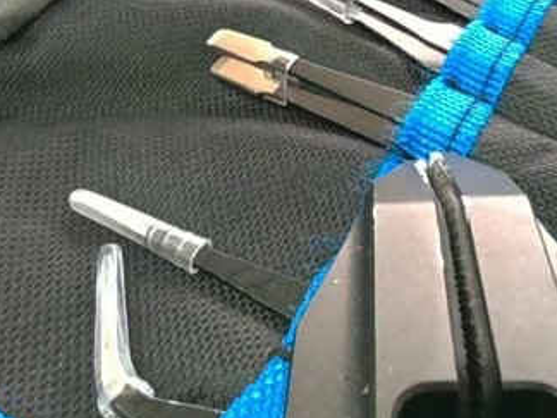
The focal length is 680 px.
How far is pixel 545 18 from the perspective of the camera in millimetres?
135

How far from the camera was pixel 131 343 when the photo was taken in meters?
0.10

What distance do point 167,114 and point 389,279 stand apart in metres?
0.07

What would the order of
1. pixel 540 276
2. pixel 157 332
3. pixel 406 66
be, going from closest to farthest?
1. pixel 540 276
2. pixel 157 332
3. pixel 406 66

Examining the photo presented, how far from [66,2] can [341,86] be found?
62mm

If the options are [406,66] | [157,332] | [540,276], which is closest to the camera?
[540,276]

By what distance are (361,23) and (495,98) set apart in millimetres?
32

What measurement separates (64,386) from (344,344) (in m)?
0.05

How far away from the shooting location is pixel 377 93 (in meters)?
0.13

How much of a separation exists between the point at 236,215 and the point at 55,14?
0.06 m

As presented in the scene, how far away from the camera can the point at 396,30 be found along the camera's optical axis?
0.447ft

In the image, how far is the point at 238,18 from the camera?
14.2 cm

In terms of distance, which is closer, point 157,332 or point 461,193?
point 461,193

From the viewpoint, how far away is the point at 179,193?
118 mm

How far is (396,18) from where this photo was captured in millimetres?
137

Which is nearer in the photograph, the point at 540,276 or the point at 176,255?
the point at 540,276

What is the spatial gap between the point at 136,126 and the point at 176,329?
43 mm

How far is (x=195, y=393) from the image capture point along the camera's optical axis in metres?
0.10

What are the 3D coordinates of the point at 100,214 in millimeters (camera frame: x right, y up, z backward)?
(-28, -1, -114)

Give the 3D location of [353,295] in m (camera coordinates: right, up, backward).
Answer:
(0.008, -0.009, -0.069)

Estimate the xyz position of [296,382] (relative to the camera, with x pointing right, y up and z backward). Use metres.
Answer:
(0.002, -0.015, -0.062)

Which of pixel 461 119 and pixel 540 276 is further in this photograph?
pixel 461 119

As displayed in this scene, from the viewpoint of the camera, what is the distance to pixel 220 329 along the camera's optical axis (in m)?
0.10
